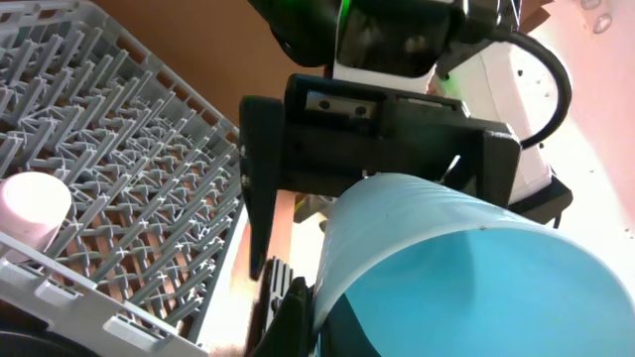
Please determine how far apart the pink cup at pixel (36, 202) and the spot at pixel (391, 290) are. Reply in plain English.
Around 35.6 cm, point to point.
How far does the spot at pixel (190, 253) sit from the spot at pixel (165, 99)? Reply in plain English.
My estimate is 34.5 cm.
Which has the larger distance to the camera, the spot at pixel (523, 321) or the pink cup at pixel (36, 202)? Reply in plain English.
The pink cup at pixel (36, 202) is deeper.
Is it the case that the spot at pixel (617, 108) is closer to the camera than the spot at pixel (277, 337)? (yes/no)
no
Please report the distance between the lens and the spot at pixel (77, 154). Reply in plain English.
That's 49.1 cm.
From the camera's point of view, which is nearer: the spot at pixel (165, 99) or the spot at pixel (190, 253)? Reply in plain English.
The spot at pixel (190, 253), it seems.
